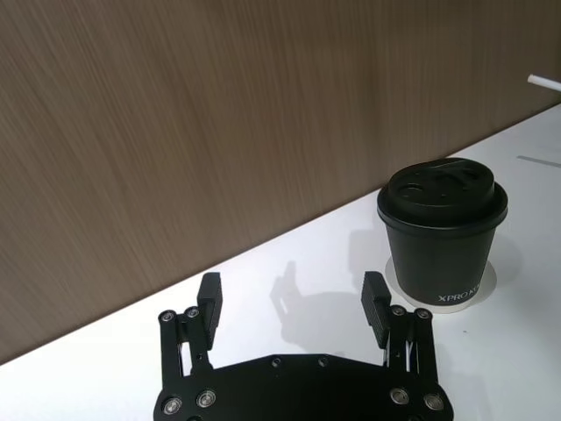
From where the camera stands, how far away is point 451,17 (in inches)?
17.15

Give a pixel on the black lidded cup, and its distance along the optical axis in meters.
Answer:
(443,232), 0.229 meters

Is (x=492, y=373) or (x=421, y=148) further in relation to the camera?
(x=421, y=148)

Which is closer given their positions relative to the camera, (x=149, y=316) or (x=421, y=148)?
(x=149, y=316)

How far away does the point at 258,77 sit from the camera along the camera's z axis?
1.153ft

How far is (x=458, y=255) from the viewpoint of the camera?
0.241 metres

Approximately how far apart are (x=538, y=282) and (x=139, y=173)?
371 millimetres

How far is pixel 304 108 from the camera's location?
15.31 inches

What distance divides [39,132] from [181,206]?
0.460 feet

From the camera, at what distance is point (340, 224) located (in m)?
0.432

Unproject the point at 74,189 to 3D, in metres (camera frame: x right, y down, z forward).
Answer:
(-0.186, -0.021, 0.312)

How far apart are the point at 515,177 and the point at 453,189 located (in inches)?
10.44

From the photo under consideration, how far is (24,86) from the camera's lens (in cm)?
26.8

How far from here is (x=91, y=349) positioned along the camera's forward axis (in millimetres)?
333

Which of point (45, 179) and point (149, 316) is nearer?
point (45, 179)

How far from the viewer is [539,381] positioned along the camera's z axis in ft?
0.734

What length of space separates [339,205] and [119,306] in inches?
11.60

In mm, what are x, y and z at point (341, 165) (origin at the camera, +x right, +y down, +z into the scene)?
(79, -60, 443)
